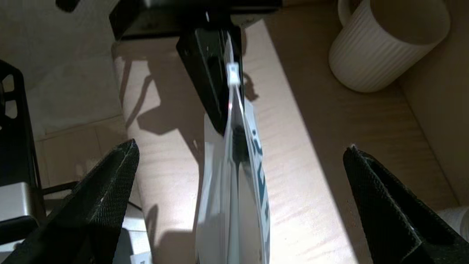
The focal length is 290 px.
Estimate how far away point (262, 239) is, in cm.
15.5
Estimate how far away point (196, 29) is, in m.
0.17
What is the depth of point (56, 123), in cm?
118.8
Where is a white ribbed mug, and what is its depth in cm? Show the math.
Pixel: (416, 20)
Edge pixels: (331, 46), (435, 46)
Apparent size = 435 - 331 = 104 px
Real size ≈ 11.1 cm
Depth = focal length × real size / apparent size = 290 × 11.1 / 104 = 31.0 cm
